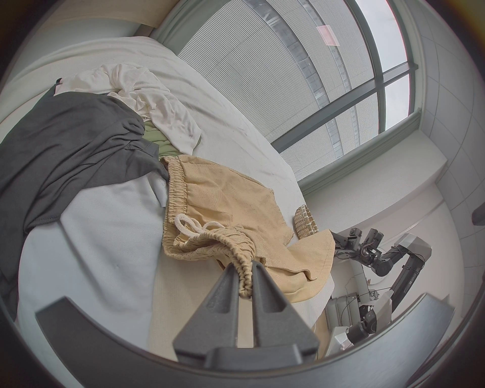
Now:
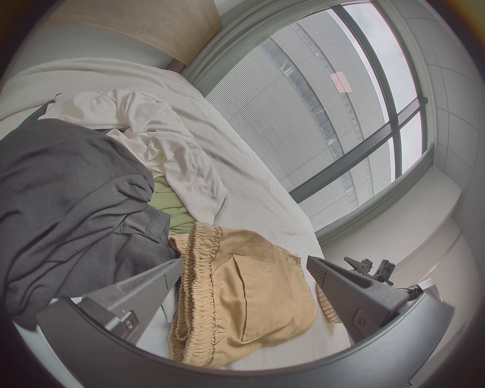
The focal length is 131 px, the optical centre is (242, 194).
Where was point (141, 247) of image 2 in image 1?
[142, 156]
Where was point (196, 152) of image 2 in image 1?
[173, 102]
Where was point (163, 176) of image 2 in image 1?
[150, 120]
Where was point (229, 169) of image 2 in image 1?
[204, 116]
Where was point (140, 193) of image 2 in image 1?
[137, 128]
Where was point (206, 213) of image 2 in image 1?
[186, 146]
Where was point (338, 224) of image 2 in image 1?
[319, 173]
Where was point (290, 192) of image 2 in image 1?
[272, 142]
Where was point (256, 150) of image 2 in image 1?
[235, 102]
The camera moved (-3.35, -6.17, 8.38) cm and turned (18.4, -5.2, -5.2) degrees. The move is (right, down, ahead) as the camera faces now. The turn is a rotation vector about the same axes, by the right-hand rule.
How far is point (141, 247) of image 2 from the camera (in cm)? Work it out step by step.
Same point in image 1: (142, 156)
Lens distortion: too large to triangulate
Estimated depth ≈ 9.6 cm
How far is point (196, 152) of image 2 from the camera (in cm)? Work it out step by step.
Same point in image 1: (173, 102)
Lens distortion: too large to triangulate
Estimated depth ≈ 24.6 cm
